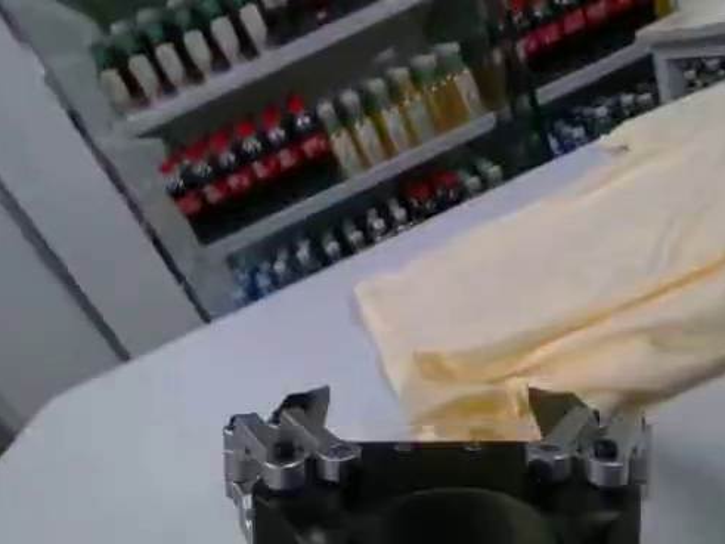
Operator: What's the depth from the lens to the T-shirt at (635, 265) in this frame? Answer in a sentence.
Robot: Relative to the camera, the T-shirt at (635, 265) sits at a depth of 33.7 cm.
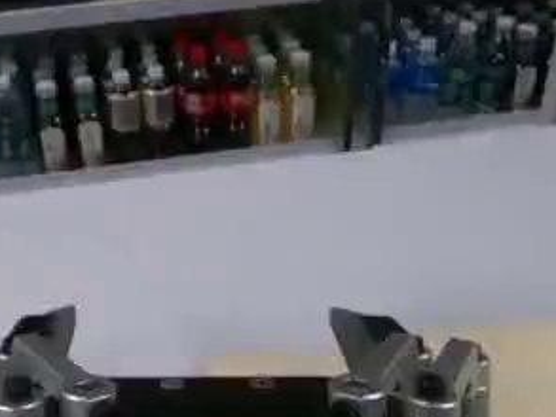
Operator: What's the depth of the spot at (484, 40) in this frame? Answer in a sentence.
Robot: Relative to the camera, the spot at (484, 40) sits at a depth of 134.4 cm.
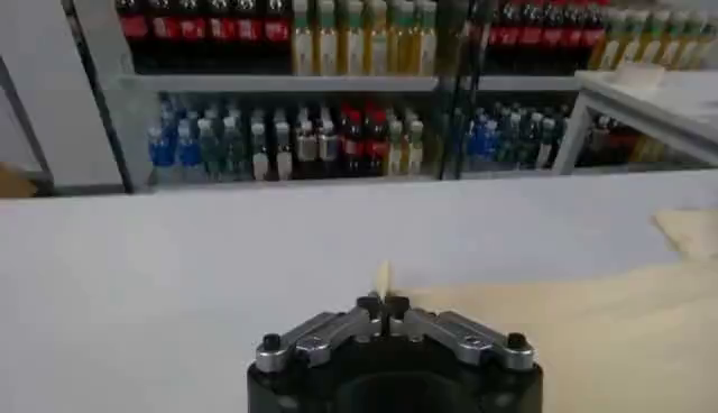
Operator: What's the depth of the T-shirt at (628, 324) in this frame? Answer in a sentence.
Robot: Relative to the camera, the T-shirt at (628, 324) sits at a depth of 27.2 cm.
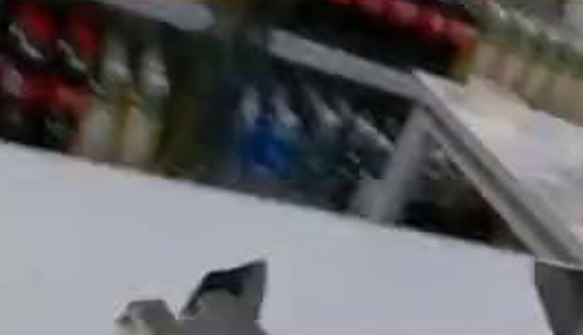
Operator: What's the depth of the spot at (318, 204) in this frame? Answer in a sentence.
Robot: Relative to the camera, the spot at (318, 204) sits at a depth of 151.7 cm.
